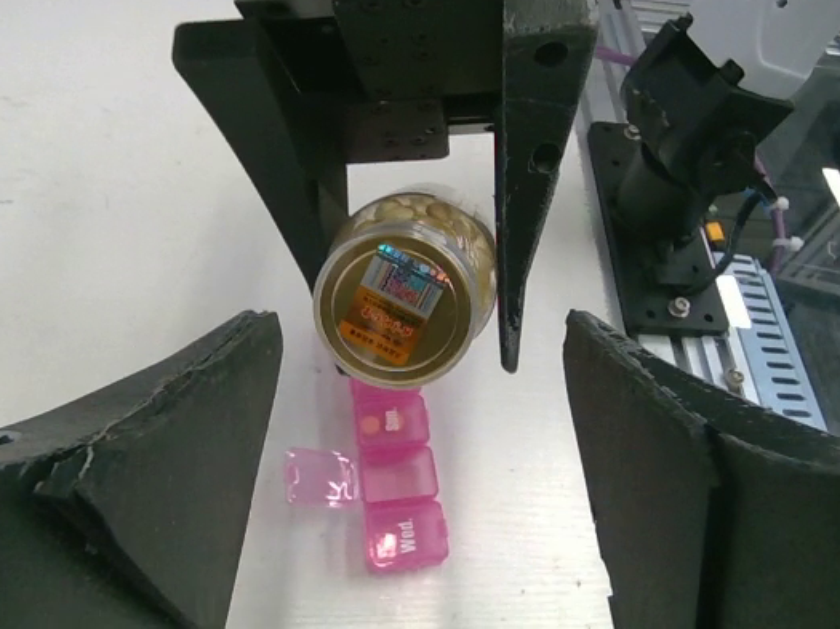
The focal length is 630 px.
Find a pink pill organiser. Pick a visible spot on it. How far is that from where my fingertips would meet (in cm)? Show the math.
Where the fingertips would meet: pixel (418, 327), depth ≈ 14.9 cm
Pink pill organiser: pixel (394, 484), depth ≈ 31.5 cm
Ahead = object depth − fingertip depth = 31.5 − 14.9 = 16.6 cm
Right of the fingertips ≈ -1.2 cm
Down from the fingertips ≈ 9.9 cm
Distance = √(ahead² + right² + down²) = √(16.6² + (-1.2)² + 9.9²) = 19.4 cm
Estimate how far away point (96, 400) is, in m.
0.090
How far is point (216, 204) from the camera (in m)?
0.438
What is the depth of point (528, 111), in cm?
15.8
